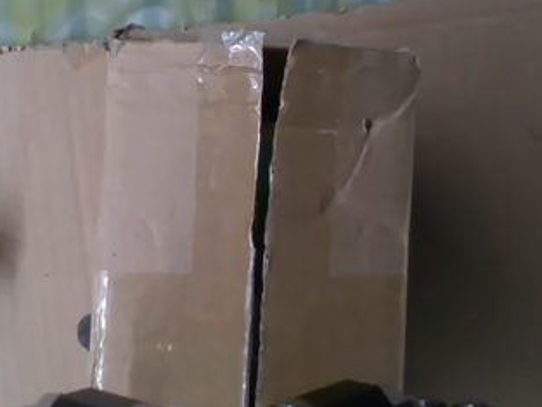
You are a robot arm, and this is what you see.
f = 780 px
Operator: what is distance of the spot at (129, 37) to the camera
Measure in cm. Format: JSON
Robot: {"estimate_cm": 25.7}
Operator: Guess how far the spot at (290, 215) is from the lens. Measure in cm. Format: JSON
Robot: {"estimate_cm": 25.5}
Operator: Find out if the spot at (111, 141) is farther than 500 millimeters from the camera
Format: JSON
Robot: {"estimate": false}
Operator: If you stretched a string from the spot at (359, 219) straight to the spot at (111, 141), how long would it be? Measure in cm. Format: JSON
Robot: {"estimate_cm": 8.6}
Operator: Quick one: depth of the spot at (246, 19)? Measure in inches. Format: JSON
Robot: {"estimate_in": 16.0}
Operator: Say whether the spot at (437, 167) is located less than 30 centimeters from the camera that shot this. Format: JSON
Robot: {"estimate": false}
